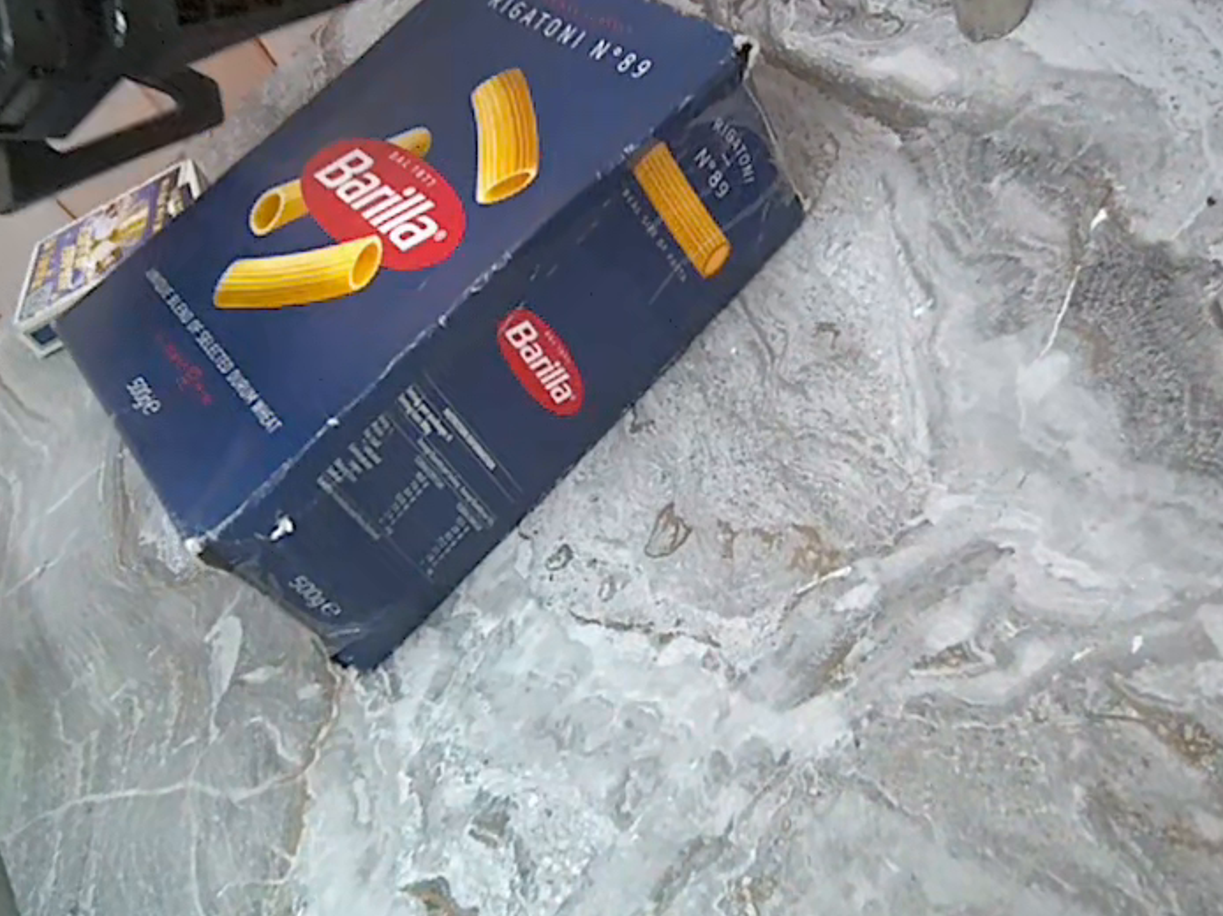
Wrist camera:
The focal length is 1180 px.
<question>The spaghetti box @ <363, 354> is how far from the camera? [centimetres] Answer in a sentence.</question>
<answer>The distance between the lens and the spaghetti box @ <363, 354> is 31.1 centimeters.</answer>
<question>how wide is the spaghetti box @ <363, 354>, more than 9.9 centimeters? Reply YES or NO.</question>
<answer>YES</answer>
